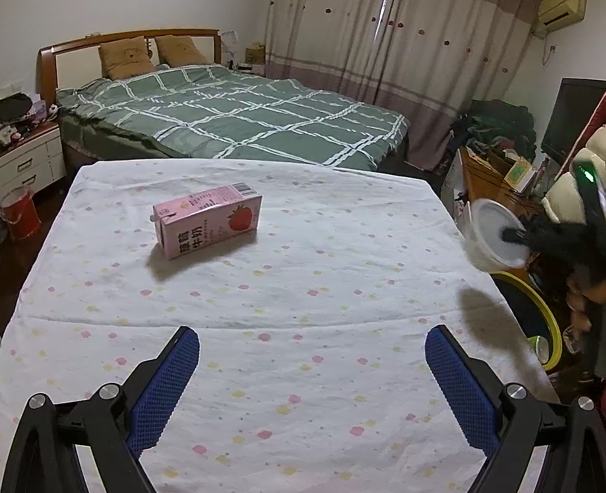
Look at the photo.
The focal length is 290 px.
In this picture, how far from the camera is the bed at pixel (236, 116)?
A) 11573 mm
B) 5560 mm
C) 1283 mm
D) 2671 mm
C) 1283 mm
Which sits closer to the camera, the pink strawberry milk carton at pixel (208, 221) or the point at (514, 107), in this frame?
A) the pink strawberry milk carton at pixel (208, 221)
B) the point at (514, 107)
A) the pink strawberry milk carton at pixel (208, 221)
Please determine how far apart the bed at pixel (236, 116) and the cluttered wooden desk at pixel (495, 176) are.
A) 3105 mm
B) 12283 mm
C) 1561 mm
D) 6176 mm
C) 1561 mm
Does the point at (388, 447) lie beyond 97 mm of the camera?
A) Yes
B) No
A) Yes
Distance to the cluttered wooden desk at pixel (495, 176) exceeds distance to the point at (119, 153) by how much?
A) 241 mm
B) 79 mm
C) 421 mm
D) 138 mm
C) 421 mm
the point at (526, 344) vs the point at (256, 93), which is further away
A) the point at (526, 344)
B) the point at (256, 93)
B) the point at (256, 93)
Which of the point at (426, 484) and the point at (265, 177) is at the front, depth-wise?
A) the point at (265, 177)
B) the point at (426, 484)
B) the point at (426, 484)
